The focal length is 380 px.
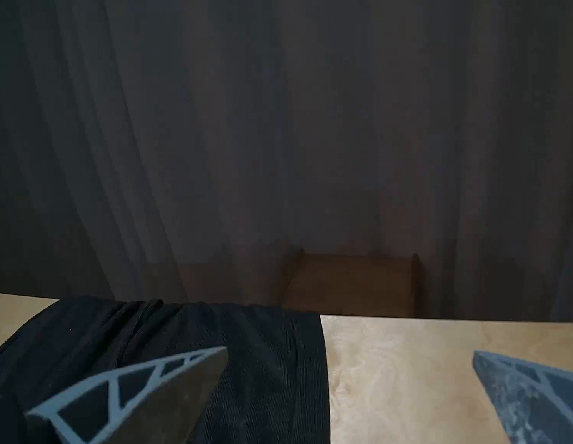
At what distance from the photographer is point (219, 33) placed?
0.972 metres

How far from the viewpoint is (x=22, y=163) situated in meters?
1.339

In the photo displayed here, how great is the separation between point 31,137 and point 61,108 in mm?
199

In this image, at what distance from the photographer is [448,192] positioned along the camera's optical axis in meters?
0.961

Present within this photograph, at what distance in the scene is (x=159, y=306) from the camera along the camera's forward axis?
493mm

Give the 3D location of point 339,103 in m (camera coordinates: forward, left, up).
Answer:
(0.963, -0.130, 0.308)

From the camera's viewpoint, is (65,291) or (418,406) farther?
(65,291)

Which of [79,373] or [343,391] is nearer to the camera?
[343,391]

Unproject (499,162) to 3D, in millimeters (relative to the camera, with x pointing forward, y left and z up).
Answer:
(858, -522, 155)

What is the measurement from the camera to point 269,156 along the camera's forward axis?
1.098 m

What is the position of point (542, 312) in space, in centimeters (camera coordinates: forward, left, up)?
(99.0, -76.7, -26.9)

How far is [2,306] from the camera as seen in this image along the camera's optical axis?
1.838 feet

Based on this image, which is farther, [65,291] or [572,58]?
[65,291]

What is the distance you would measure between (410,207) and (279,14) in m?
0.600

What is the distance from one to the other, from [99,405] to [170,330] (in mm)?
387

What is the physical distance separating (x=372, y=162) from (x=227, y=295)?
2.402ft

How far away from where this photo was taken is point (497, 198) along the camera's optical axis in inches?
35.43

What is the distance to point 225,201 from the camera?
47.35 inches

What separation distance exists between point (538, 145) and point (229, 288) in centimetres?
108.0

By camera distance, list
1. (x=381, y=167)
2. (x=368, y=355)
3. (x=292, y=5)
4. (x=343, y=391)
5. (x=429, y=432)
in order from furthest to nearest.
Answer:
(x=381, y=167) → (x=292, y=5) → (x=368, y=355) → (x=343, y=391) → (x=429, y=432)

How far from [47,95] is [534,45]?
136.0 cm

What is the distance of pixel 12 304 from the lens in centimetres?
56.1

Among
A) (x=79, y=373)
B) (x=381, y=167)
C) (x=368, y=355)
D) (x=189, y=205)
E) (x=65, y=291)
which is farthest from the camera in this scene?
(x=65, y=291)
